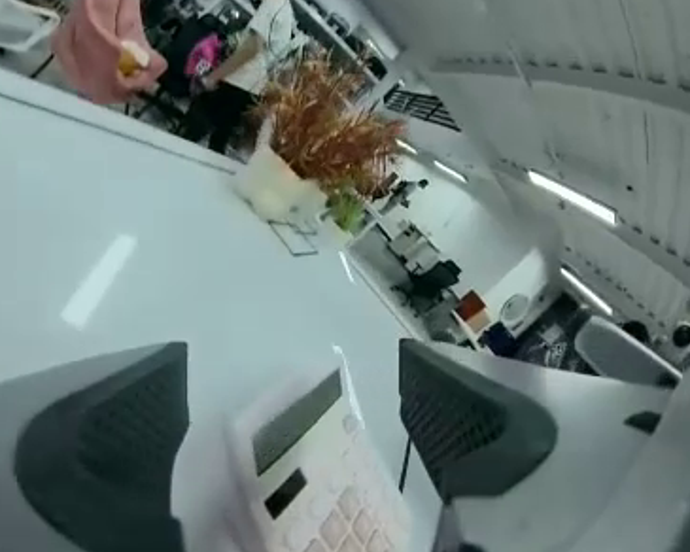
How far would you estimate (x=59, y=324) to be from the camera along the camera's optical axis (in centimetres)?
10.1

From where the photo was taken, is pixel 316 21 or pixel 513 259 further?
pixel 513 259

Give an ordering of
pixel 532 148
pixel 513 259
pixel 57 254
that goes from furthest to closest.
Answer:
1. pixel 513 259
2. pixel 532 148
3. pixel 57 254

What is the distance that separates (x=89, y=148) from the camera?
0.555 ft

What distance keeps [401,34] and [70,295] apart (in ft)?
12.986

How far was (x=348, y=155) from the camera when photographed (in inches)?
13.90

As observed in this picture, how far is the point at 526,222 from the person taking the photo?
15.707 feet

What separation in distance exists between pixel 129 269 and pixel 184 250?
0.059 meters

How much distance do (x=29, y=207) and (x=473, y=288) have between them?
217.06 inches

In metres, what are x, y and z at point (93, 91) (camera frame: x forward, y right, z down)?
(0.926, -1.303, -0.910)

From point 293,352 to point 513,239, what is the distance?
219.47 inches

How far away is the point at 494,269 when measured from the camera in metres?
4.923

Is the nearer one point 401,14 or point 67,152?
point 67,152

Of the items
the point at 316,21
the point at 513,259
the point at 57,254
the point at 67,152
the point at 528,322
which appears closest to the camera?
the point at 57,254

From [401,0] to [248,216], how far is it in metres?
3.637

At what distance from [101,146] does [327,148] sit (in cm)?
26.2

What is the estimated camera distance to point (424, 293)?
483.2 centimetres

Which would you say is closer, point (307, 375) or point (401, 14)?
point (307, 375)

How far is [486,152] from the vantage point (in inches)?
163.80

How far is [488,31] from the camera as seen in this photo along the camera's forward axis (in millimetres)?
1950

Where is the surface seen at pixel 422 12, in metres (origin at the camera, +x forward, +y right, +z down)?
(2.296, 0.989, -2.792)

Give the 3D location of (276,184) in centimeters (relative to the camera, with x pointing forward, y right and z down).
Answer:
(34.2, -8.5, -11.6)

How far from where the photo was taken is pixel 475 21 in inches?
76.43
